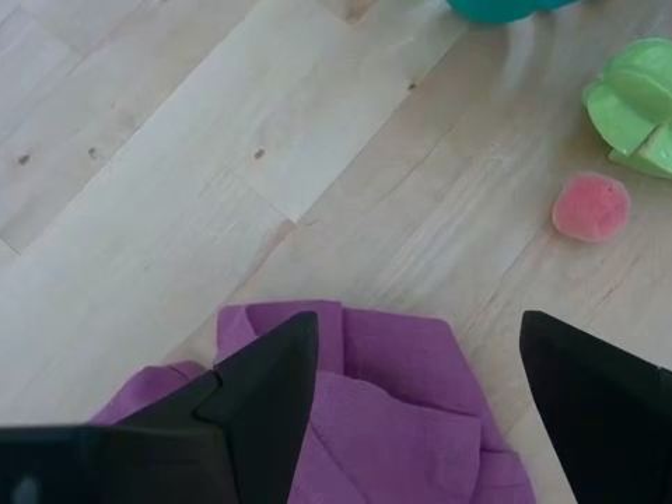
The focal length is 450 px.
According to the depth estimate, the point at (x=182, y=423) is 60 mm from the camera.
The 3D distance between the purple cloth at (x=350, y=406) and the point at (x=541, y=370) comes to 77 mm.
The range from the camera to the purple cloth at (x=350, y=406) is 152 mm.
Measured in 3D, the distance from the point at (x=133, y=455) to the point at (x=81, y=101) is 248 mm.
